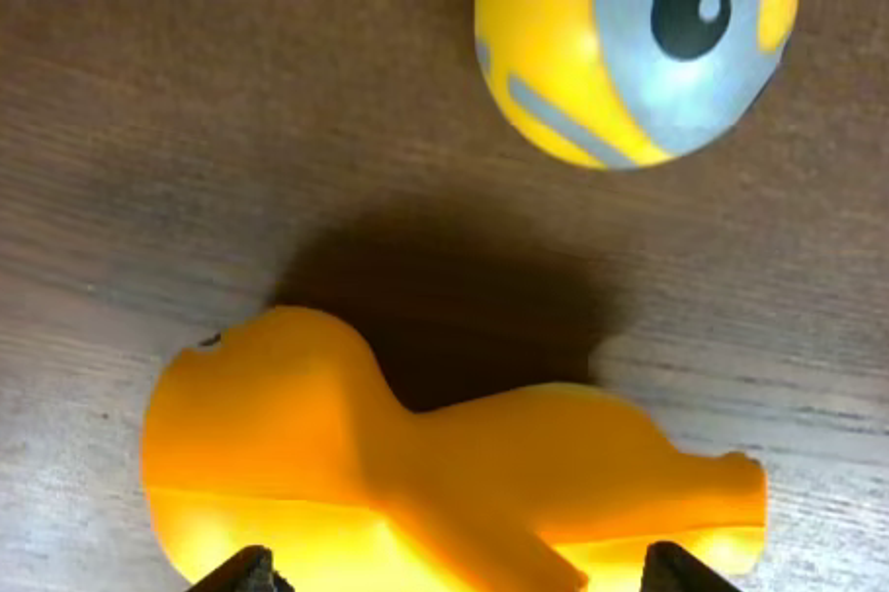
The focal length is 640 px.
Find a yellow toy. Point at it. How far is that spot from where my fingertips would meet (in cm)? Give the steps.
Where the fingertips would meet: pixel (459, 577), depth ≈ 9.5 cm
Yellow toy: pixel (626, 79), depth ≈ 10.3 cm
Forward = object depth - fingertip depth = 10.3 - 9.5 = 0.8 cm
Right of the fingertips ≈ 2.7 cm
Down from the fingertips ≈ -7.9 cm
Straight-line distance = √(forward² + right² + down²) = √(0.8² + 2.7² + (-7.9)²) = 8.4 cm
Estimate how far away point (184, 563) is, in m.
0.134
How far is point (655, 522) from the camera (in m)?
0.130
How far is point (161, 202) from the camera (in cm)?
16.9
